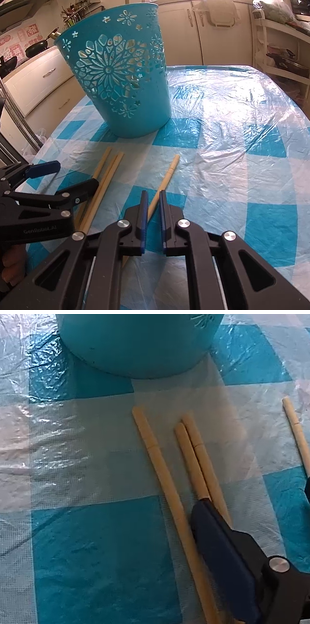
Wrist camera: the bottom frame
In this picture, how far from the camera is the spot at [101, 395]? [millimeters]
148 mm
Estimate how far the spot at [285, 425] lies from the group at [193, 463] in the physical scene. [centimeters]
6.7 cm
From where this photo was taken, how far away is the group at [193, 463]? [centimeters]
13.8 cm
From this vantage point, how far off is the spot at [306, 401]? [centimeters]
17.4 cm
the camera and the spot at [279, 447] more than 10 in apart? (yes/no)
No
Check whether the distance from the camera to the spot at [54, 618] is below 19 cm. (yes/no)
Yes
